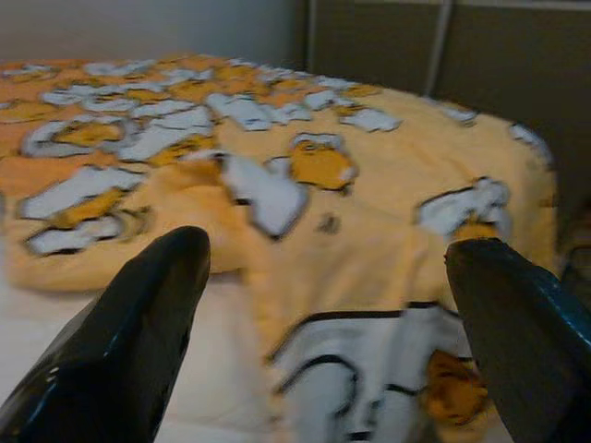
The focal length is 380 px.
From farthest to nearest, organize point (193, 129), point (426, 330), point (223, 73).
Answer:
1. point (223, 73)
2. point (193, 129)
3. point (426, 330)

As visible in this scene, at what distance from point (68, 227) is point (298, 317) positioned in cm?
26.2

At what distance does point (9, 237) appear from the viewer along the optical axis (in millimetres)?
376

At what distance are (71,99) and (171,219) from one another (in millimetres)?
644

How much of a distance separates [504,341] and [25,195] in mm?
525

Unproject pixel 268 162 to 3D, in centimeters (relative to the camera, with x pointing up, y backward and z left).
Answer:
(8.5, -53.2, 4.3)

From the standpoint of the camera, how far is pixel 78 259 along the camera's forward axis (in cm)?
31.9

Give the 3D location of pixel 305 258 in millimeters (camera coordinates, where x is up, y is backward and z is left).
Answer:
(-30, -316, -5)

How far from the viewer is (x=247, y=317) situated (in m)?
0.314

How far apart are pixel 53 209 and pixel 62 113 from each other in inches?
15.18

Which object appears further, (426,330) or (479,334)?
(426,330)

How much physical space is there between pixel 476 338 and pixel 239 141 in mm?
553

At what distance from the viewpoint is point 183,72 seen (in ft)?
3.372

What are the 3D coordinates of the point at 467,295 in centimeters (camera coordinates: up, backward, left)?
(-1.8, -9.2, -4.1)

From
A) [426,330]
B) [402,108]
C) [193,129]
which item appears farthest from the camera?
[402,108]

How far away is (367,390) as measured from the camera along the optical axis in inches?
12.77

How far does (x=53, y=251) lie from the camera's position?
13.49 inches

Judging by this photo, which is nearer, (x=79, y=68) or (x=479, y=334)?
(x=479, y=334)

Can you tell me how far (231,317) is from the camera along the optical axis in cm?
31.5

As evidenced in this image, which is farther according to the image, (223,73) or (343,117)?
(223,73)

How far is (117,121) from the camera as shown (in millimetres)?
680

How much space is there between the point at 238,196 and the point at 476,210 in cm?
34.9

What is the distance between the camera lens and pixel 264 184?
0.341 m
